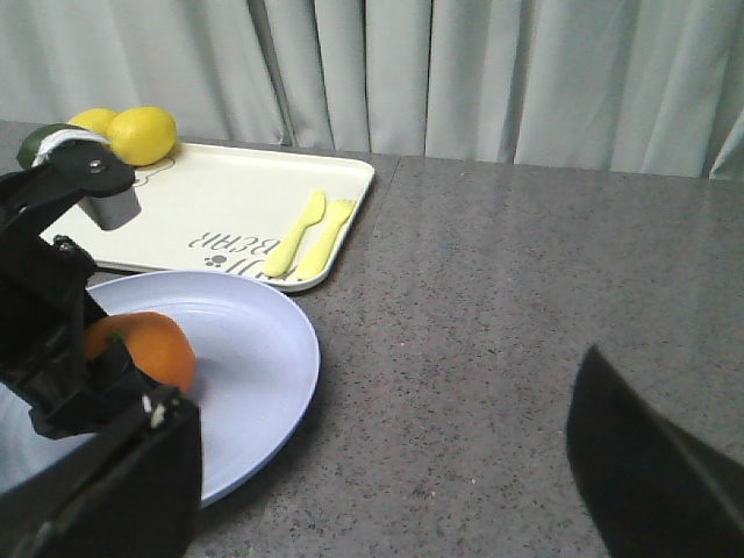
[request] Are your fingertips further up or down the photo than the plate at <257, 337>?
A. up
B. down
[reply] B.
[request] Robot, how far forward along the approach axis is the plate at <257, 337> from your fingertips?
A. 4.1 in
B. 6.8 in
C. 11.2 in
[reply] C.
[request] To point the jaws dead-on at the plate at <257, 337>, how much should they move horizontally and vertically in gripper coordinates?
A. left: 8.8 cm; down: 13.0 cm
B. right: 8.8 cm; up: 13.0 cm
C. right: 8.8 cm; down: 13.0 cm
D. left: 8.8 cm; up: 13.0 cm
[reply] A.
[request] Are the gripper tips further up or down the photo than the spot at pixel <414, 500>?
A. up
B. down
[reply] A.
